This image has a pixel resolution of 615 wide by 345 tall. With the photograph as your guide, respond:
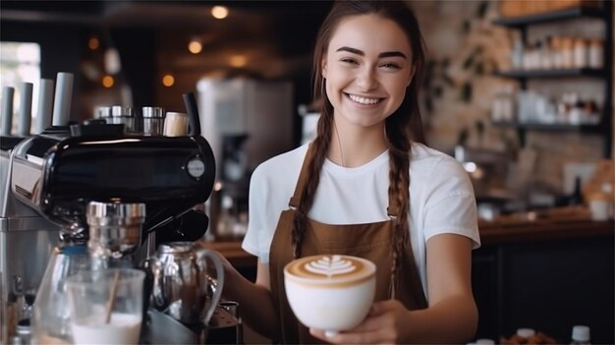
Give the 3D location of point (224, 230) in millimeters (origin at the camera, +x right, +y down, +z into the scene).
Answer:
(-411, 287, 3875)

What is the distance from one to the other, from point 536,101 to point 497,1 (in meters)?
0.95

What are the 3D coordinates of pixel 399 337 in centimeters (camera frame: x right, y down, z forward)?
(13, 23, 107)

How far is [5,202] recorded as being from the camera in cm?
129

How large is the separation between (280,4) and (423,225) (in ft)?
14.7

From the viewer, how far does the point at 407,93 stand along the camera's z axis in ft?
5.22

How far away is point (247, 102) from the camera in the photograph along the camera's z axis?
6.98m

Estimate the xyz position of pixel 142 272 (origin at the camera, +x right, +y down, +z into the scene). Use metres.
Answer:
(-0.22, 0.14, 1.06)

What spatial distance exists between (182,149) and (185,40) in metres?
6.00

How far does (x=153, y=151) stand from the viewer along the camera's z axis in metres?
1.14

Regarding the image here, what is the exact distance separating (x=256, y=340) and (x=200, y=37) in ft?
17.6

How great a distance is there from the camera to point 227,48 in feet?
23.2

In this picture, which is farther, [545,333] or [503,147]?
[503,147]

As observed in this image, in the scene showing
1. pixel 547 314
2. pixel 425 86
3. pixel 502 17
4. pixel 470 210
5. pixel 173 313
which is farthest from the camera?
pixel 425 86

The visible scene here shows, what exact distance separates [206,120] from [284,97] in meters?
0.91

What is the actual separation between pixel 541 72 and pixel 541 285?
1859 millimetres

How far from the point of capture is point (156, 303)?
1.11 metres

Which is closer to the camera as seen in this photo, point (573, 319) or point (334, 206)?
point (334, 206)

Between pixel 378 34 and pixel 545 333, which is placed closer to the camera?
pixel 378 34

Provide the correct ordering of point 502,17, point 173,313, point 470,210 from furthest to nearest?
point 502,17, point 470,210, point 173,313

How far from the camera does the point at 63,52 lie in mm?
6348

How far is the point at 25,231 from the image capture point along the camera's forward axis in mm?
1296

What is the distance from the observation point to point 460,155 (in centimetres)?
465
